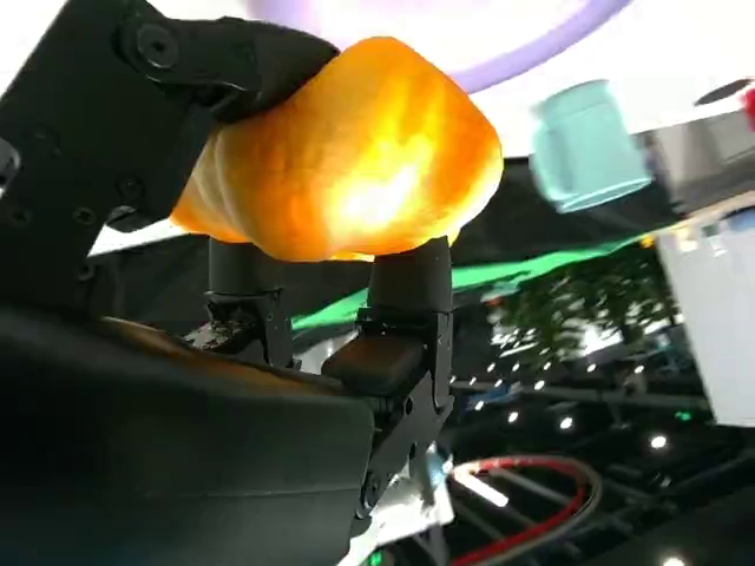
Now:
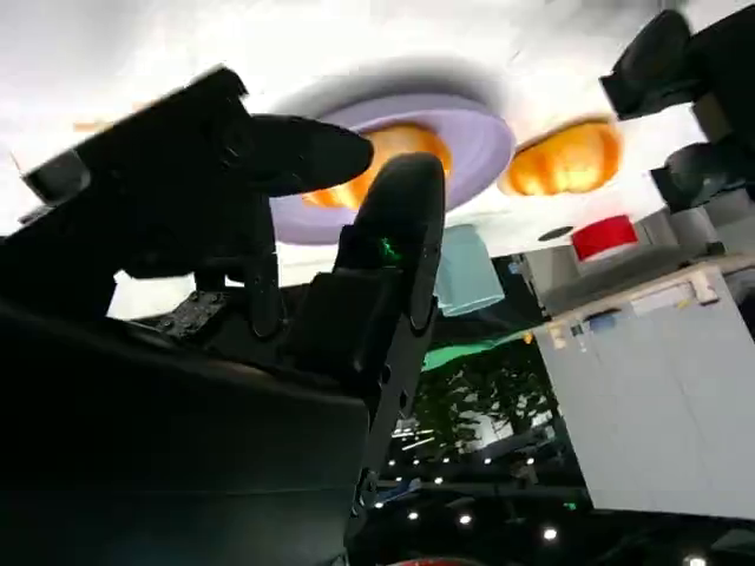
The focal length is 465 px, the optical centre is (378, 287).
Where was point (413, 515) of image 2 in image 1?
[513, 416]
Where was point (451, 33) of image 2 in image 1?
out of view
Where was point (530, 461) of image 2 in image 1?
[638, 369]
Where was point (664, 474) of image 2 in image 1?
out of view
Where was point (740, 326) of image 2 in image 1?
out of view
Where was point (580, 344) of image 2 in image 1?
[714, 247]
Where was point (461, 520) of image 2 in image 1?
[563, 423]
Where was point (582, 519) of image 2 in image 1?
[696, 429]
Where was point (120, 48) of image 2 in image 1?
out of view
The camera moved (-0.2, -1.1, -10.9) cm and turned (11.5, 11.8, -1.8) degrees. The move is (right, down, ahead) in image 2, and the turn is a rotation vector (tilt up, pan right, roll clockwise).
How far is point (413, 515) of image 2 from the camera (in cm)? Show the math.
Same point in image 1: (513, 416)
Lens distortion: small
Without the rotation = (513, 416) rotated by (-11.5, -11.8, 1.8) degrees = (414, 520)
Shift in y = 520 - 515 = 5 px, too small to triangulate
Depth by eye ≈ 488.1 cm
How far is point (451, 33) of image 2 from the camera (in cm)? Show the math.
Same point in image 1: out of view, so can't triangulate
Depth by eye ≈ 23.2 cm
